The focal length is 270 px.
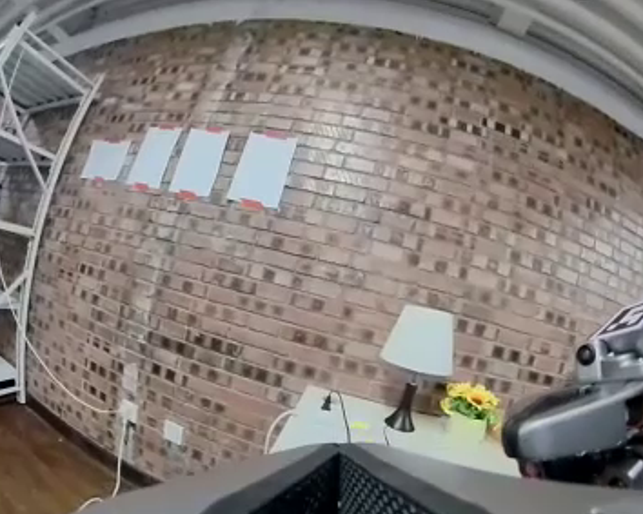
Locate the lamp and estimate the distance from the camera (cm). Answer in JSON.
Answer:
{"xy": [416, 351], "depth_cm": 64.9}

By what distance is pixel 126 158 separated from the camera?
3.779ft

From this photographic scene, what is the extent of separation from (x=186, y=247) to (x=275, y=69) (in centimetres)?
86.6

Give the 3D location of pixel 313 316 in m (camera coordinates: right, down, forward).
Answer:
(-0.028, 0.207, 0.932)

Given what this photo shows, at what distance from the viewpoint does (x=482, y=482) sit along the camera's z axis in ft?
0.167

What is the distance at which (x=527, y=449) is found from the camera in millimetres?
103

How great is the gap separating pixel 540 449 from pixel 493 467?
26.11 inches

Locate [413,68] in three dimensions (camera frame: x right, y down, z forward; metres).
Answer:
(0.383, -0.836, 1.077)

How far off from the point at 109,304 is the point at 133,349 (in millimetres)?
236

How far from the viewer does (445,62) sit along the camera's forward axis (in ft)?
3.512

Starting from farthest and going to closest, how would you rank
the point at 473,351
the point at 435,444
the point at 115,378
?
the point at 115,378, the point at 473,351, the point at 435,444

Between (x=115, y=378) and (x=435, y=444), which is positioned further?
(x=115, y=378)

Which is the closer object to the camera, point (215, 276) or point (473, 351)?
point (473, 351)

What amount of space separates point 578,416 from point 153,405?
50.88 inches

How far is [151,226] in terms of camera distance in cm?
106.7

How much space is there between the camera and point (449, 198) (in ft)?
3.139

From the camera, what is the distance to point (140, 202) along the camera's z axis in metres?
1.095

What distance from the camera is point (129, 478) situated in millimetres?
858
